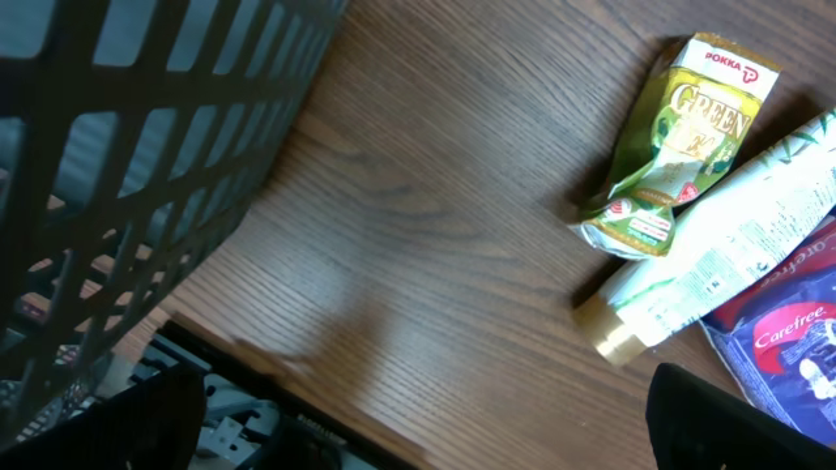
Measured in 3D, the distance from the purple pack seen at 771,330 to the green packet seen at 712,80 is 0.154 metres.
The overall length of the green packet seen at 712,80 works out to 0.130 metres.
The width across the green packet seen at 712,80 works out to 0.061 metres.
